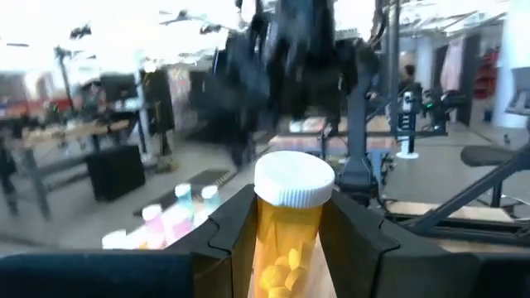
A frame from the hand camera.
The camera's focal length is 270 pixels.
need width of the white cap at (293, 175)
[mm]

The white cap at (293, 175) is approximately 26 millimeters in width.

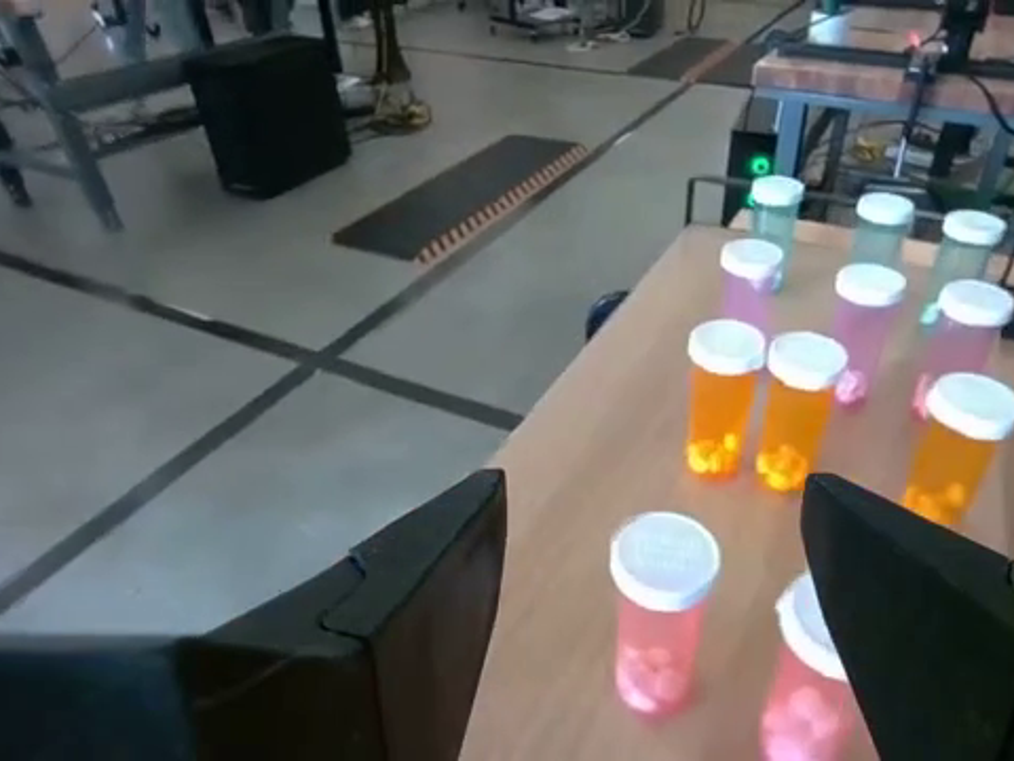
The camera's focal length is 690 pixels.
need width of the cap at (805, 358)
[mm]

The cap at (805, 358) is approximately 27 millimeters in width.

